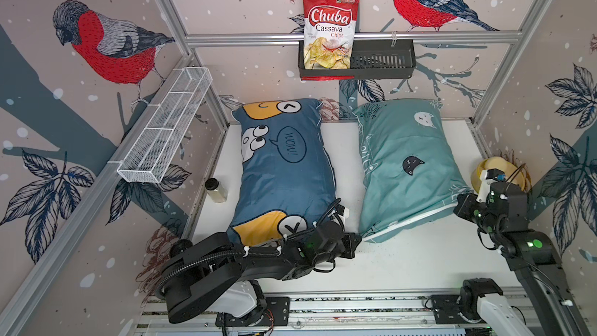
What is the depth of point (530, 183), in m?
0.94
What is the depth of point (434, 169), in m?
0.84
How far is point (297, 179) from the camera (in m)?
0.88
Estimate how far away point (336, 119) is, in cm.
127.6
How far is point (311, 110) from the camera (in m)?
1.13
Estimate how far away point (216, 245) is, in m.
0.47
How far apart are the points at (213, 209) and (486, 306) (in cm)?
88.5
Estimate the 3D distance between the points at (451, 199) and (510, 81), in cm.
59.9
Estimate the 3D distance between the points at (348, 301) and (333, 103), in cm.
78.7
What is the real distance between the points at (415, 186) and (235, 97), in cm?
86.2
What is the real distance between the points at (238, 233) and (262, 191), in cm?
14.3
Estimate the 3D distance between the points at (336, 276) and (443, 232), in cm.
38.7
